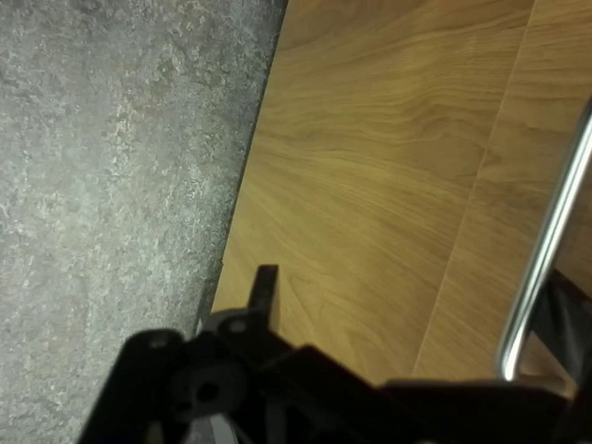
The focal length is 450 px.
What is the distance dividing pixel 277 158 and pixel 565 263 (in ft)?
1.585

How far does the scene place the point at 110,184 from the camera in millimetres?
787

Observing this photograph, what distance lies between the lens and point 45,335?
811 mm

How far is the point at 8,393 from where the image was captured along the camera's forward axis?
2.671 ft

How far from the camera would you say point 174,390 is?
0.105m

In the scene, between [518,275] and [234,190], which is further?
[234,190]

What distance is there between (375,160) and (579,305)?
263mm

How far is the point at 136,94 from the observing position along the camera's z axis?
2.516ft

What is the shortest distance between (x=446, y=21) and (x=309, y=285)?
0.267 metres

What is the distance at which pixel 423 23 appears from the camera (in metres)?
0.340

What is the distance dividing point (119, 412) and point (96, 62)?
76.5 centimetres

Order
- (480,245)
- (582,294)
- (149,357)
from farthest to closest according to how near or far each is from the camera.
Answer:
(480,245) > (582,294) > (149,357)

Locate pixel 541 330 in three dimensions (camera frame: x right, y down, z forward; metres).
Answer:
(0.080, 0.035, 0.145)

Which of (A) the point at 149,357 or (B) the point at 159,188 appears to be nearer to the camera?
(A) the point at 149,357

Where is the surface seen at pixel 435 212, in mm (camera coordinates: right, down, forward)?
(90, -6, 288)

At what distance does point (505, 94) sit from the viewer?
23.1 centimetres

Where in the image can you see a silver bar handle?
(568,197)

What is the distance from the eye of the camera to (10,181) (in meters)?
0.734
